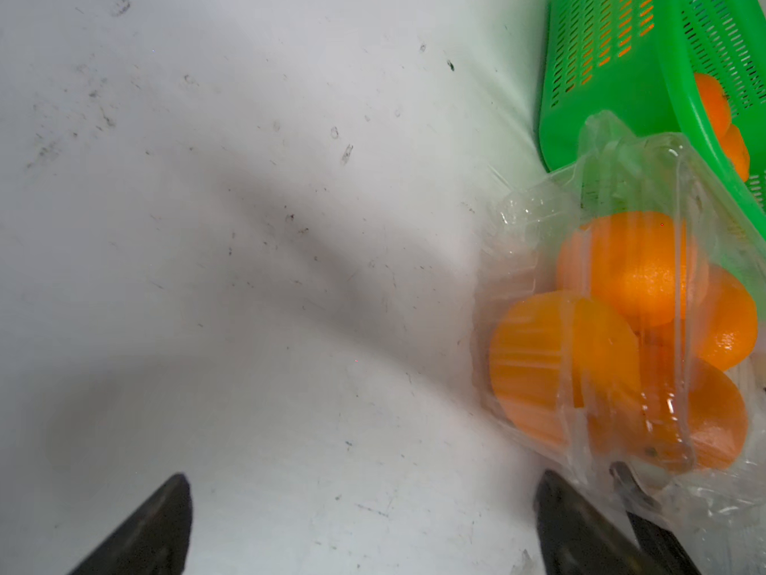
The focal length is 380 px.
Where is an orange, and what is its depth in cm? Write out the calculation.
Pixel: (562, 348)
Opposite edges: (500, 404), (620, 316)
Apparent span = √((620 − 500)² + (404 − 316)²) = 149 px
Actual span ≈ 6.6 cm
Depth = focal length × actual span ÷ apparent span = 380 × 6.6 ÷ 149 = 16.8 cm
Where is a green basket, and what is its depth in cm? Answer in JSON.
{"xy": [656, 15], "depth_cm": 19.4}
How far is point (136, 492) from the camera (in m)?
0.117
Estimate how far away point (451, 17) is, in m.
0.249
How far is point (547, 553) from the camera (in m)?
0.089
